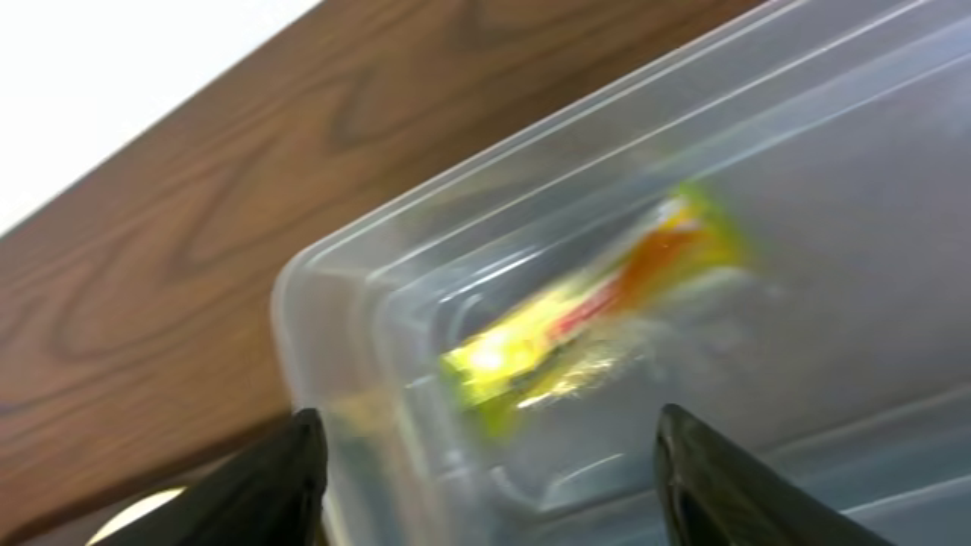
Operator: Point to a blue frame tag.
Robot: I can't answer that: there isn't a blue frame tag in the photo.
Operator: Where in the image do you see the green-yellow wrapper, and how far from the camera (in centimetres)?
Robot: (590,310), 20.1 centimeters
